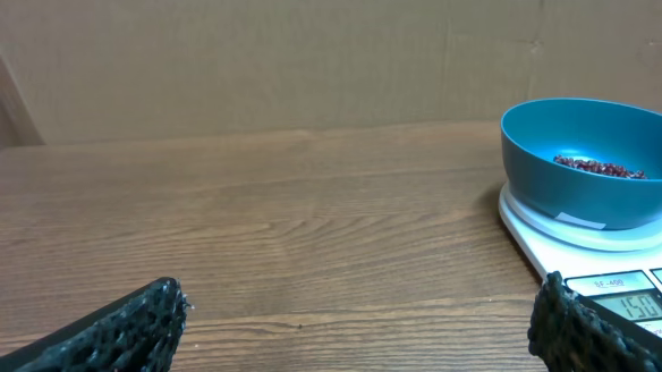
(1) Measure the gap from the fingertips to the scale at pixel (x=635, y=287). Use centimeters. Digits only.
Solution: 28.5
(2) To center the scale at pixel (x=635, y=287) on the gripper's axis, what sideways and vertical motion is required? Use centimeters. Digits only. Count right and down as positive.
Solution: 20.9, 13.3
